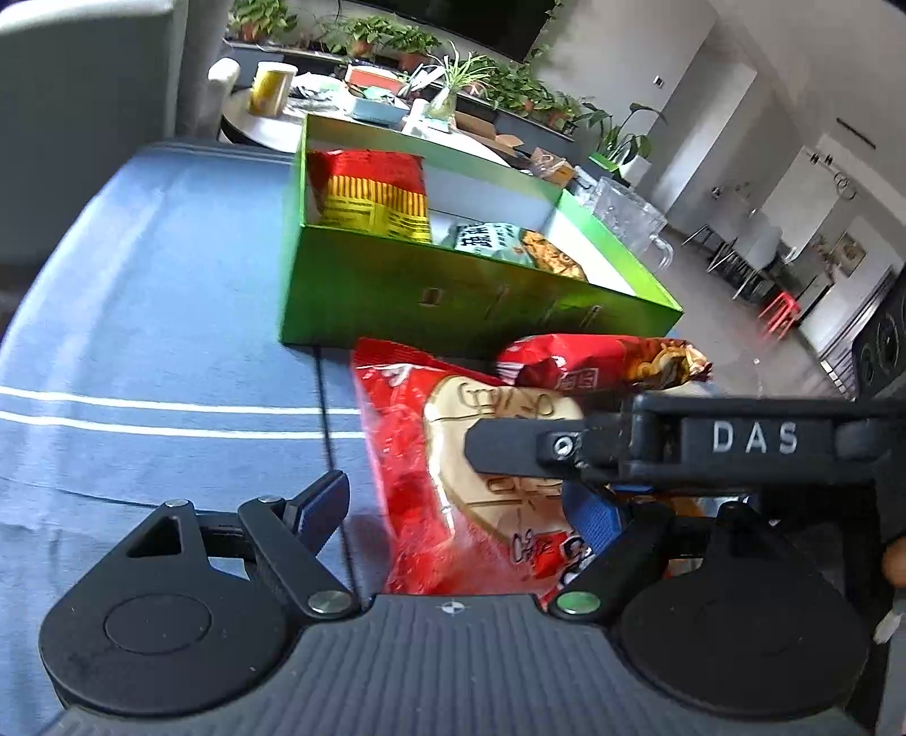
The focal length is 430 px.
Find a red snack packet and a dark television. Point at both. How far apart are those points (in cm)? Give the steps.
Red snack packet: pixel (567, 364), depth: about 17.7 cm
Dark television: pixel (508, 26), depth: about 192.0 cm
Gap across the image: about 217.7 cm
Depth gap = 192.0 - 17.7 = 174.3 cm
Straight-line distance = sqrt(gap across the image^2 + depth gap^2) = sqrt(217.7^2 + 174.3^2) = 278.9 cm
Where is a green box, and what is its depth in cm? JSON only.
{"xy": [347, 285], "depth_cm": 18.3}
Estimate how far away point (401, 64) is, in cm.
185.0
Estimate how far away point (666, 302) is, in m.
0.296
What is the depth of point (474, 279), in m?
0.202
